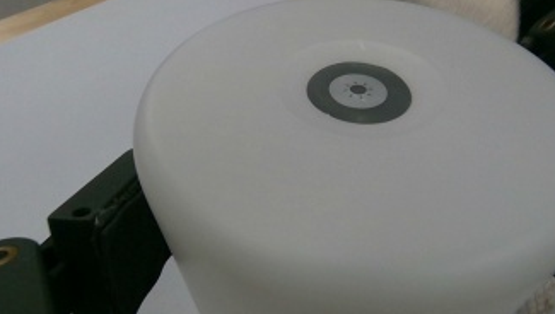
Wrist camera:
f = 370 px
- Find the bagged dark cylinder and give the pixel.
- The camera can't see the bagged dark cylinder from here.
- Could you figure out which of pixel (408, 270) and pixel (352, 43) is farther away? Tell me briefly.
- Pixel (352, 43), it's more distant.
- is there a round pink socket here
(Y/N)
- N
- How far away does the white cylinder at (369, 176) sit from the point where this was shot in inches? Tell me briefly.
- 2.2 inches or so.
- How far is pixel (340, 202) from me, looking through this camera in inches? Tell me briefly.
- Approximately 2.1 inches.
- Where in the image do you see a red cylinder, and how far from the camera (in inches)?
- I don't see a red cylinder.
